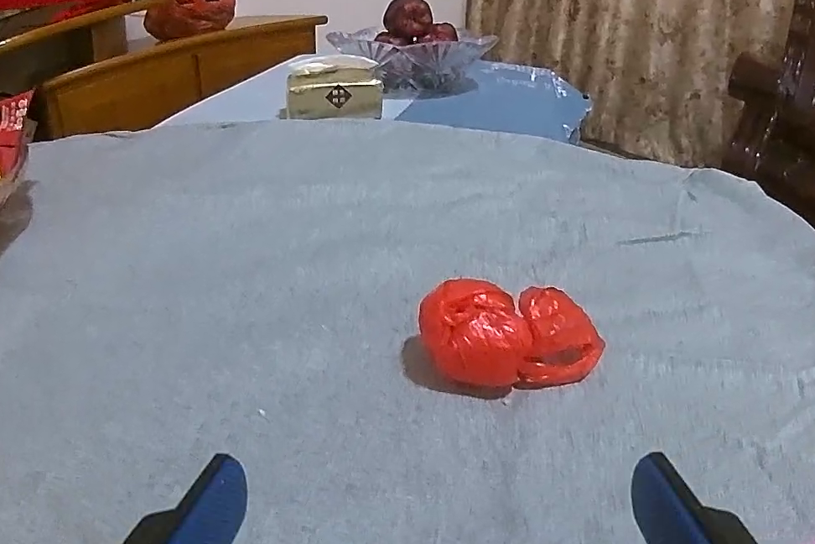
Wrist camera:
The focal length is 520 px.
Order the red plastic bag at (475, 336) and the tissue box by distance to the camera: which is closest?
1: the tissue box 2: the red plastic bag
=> 2
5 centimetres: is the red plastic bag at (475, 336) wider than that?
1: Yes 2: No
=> 2
